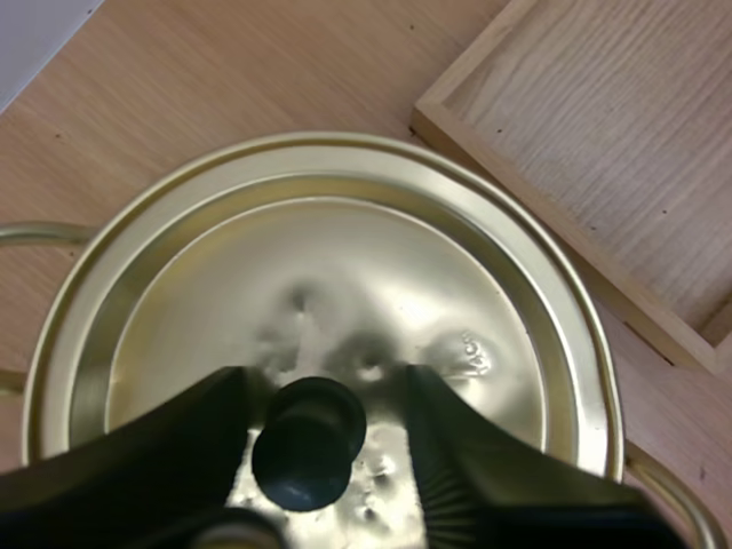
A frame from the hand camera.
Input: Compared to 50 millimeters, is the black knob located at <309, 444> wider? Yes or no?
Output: No.
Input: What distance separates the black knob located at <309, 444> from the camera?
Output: 104 millimeters.
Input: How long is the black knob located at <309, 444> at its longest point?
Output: 37 millimeters.
